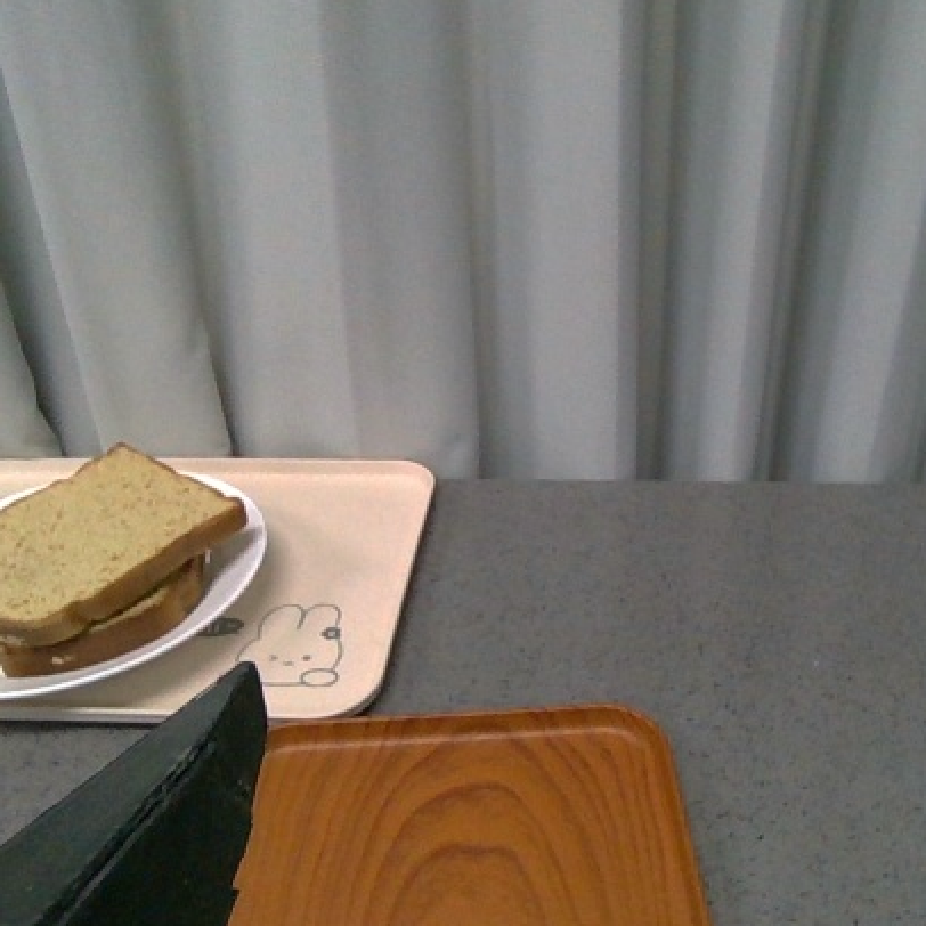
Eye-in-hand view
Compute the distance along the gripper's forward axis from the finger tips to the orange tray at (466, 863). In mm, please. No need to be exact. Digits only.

189

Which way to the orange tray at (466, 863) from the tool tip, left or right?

left

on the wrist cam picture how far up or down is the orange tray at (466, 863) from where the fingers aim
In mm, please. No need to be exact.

282 down

